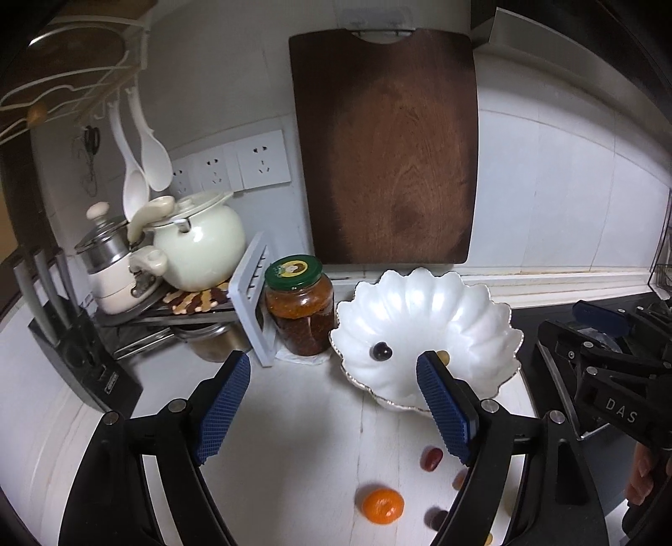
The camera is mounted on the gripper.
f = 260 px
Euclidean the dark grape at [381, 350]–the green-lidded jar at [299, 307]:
14 centimeters
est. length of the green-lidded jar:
16 centimeters
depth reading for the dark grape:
37 centimeters
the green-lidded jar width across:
10 centimeters
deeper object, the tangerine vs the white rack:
the white rack
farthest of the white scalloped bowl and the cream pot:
the white scalloped bowl
